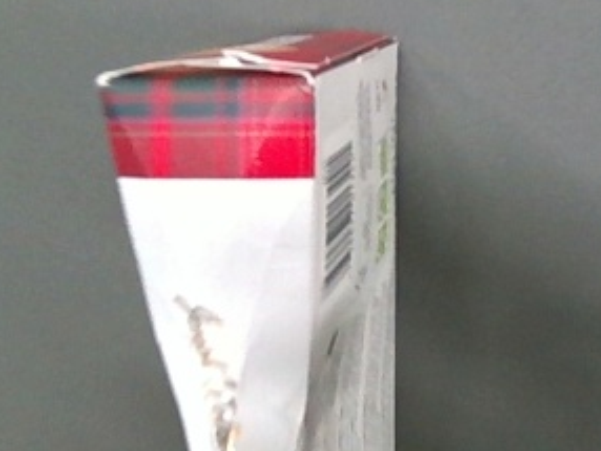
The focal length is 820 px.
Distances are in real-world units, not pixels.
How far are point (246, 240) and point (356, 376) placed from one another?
71mm

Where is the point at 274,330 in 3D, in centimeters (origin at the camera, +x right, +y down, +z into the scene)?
(-0.5, 2.1, 16.2)

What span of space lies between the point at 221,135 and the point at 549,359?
0.476ft

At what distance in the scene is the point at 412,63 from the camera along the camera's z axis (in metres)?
0.237

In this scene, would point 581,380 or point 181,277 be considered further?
point 581,380

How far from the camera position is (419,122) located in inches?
9.49

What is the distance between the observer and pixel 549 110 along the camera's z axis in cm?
22.9

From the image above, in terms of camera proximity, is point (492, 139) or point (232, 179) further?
point (492, 139)

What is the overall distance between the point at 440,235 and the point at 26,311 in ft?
0.484

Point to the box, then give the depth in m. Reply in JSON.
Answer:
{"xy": [286, 349], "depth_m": 0.163}

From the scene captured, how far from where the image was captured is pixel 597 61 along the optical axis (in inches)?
8.72

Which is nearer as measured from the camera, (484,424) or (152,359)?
(484,424)

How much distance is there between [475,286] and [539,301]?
2.0 cm

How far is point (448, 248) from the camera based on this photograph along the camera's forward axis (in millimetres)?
249

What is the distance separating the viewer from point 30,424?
12.26 inches

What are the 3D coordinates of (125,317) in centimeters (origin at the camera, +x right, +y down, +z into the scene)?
(-5.8, 3.1, 28.8)

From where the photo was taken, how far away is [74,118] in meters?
0.273

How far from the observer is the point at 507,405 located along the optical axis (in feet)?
0.843
